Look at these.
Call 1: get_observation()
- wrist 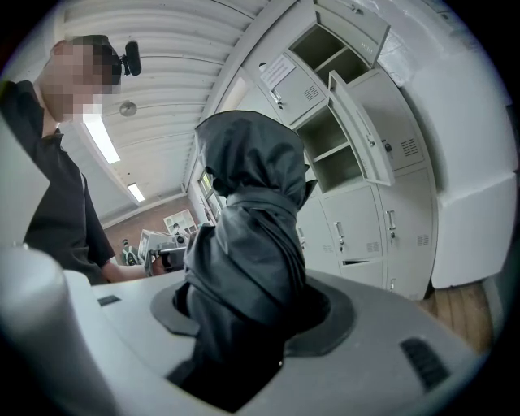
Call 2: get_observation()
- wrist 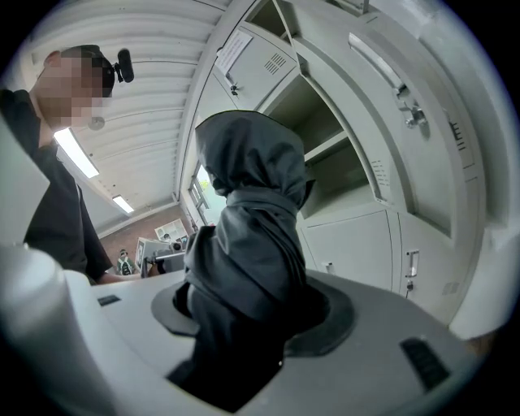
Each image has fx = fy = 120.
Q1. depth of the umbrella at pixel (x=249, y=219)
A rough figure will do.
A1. 84 millimetres.

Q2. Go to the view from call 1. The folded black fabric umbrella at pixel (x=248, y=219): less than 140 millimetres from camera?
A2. Yes.

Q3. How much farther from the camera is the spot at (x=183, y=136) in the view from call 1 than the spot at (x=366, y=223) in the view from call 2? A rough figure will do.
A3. 1989 millimetres.

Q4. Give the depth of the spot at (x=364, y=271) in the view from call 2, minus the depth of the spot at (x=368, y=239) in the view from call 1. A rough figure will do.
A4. -227 millimetres.

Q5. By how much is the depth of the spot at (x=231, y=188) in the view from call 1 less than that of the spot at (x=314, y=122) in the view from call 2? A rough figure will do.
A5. 504 millimetres.

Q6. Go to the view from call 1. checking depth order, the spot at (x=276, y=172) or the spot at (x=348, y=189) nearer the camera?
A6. The spot at (x=276, y=172).

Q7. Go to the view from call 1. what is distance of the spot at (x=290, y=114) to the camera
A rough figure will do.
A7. 620 millimetres.

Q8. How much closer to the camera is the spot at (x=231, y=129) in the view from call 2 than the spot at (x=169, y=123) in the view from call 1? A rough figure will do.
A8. 1634 millimetres.

